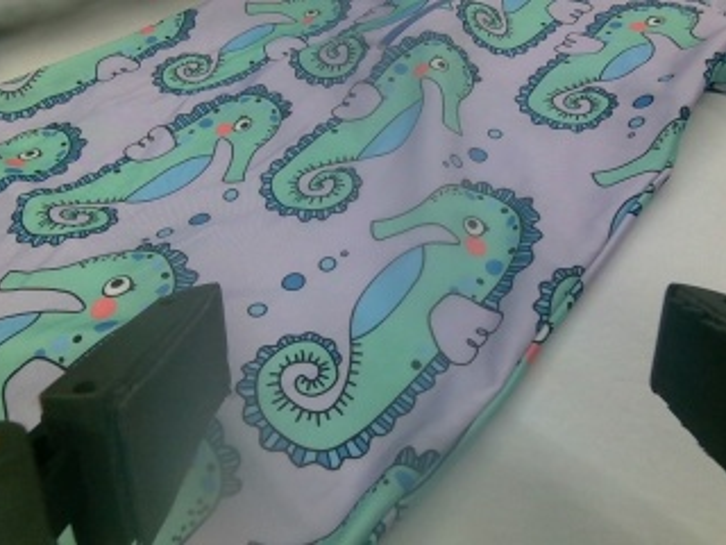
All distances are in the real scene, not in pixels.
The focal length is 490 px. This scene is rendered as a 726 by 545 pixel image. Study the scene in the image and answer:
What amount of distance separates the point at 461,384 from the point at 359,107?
136 millimetres

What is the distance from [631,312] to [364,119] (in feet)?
0.439

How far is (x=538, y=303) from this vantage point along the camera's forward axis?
14.7 centimetres

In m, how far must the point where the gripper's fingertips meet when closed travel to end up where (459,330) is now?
0.044

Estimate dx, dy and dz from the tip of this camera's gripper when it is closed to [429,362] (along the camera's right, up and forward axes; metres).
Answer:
(0.004, -0.021, 0.035)

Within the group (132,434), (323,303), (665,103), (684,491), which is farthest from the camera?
(665,103)

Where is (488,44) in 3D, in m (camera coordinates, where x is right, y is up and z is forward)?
(0.063, 0.114, 0.242)

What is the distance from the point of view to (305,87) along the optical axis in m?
0.236

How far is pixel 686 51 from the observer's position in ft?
0.692

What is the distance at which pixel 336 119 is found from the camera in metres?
0.220

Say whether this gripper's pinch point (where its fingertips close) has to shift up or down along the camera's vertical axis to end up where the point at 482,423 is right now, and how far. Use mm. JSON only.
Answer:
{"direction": "down", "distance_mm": 34}

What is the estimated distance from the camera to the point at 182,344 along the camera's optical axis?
0.078 meters

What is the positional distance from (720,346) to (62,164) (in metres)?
0.247

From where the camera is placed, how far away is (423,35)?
23.2 cm

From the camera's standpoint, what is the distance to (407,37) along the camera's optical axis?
0.233 metres

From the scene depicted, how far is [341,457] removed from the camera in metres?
0.132

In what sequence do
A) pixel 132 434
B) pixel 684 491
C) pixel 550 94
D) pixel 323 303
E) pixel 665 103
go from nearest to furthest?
pixel 132 434 < pixel 684 491 < pixel 323 303 < pixel 665 103 < pixel 550 94

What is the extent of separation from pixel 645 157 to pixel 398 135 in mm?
97

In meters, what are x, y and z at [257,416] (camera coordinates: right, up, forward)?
(-0.029, -0.040, 0.139)

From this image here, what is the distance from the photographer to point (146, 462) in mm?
67

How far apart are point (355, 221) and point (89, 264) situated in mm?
94

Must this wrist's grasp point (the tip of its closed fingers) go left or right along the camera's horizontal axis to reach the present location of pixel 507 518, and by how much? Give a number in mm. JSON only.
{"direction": "right", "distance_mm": 20}

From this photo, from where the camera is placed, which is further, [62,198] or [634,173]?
[62,198]

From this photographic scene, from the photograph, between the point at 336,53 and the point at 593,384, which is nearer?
the point at 593,384

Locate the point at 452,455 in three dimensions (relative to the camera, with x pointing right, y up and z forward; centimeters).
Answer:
(2.4, -4.9, 13.0)

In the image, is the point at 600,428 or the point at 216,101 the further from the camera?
the point at 216,101

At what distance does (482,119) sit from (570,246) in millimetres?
81
